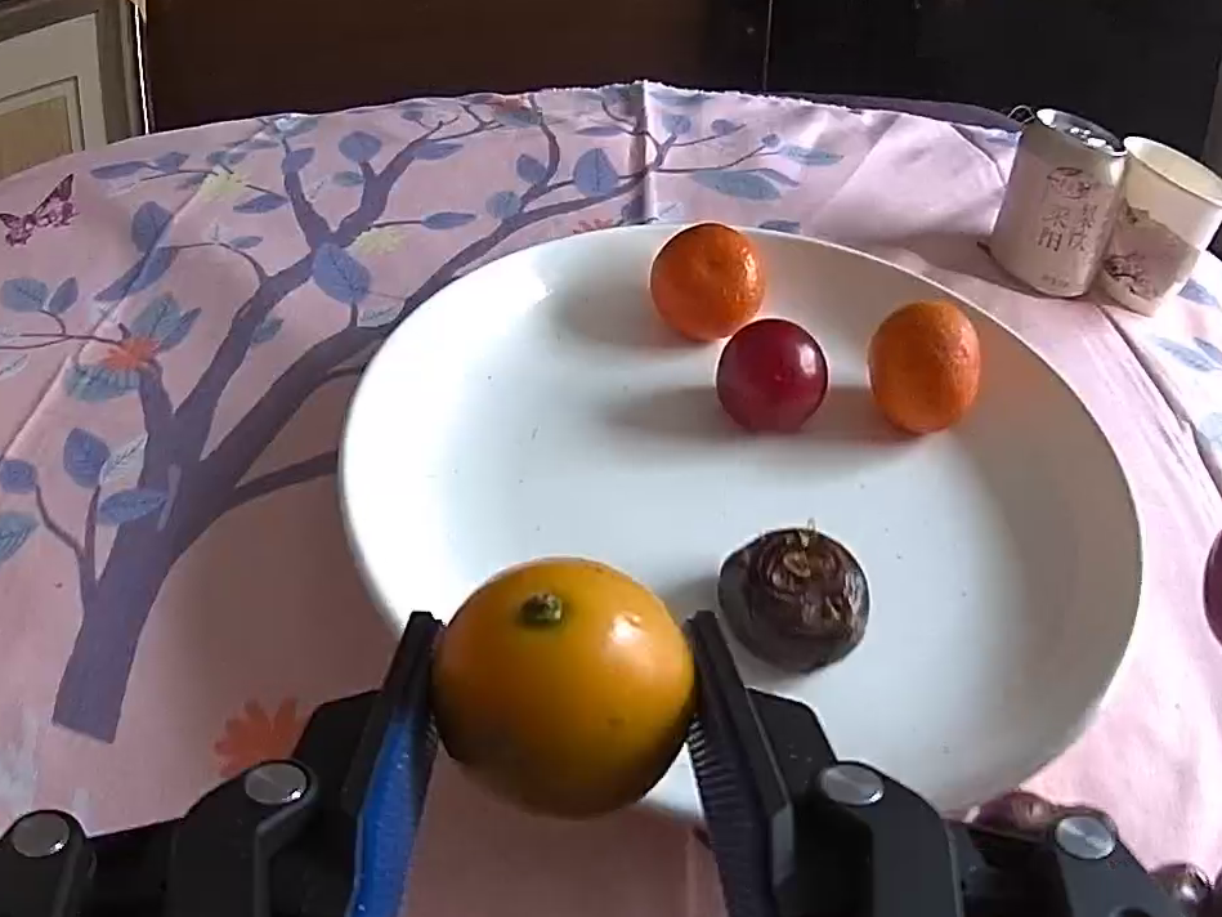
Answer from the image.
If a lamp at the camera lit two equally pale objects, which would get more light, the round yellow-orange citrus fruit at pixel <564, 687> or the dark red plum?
the round yellow-orange citrus fruit

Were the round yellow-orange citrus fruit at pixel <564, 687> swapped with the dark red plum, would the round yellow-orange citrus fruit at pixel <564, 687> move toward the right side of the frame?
yes

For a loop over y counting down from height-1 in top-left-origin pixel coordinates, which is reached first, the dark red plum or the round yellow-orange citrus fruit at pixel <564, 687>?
the round yellow-orange citrus fruit

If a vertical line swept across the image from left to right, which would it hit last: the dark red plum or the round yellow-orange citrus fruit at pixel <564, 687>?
the dark red plum

